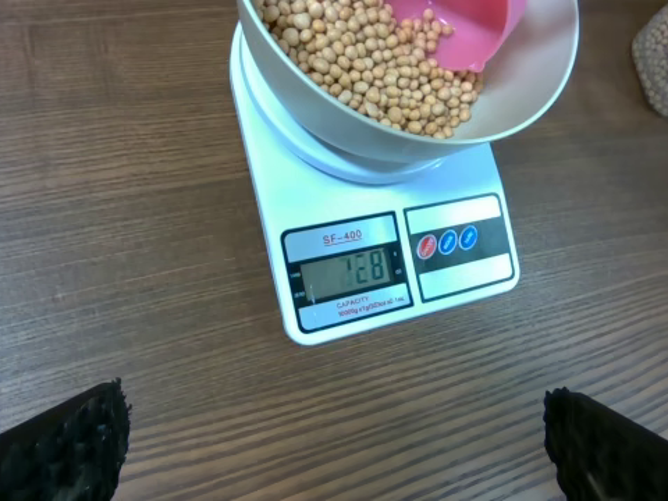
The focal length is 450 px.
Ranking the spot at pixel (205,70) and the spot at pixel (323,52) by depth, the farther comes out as the spot at pixel (205,70).
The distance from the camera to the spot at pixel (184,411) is 23 cm.
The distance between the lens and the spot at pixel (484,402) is 27 cm.
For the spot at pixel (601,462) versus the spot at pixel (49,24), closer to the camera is the spot at pixel (601,462).
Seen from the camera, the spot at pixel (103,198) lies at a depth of 24 cm.
